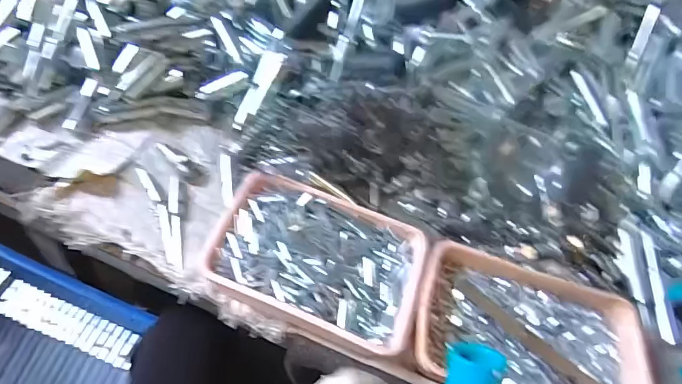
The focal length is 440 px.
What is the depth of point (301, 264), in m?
0.421
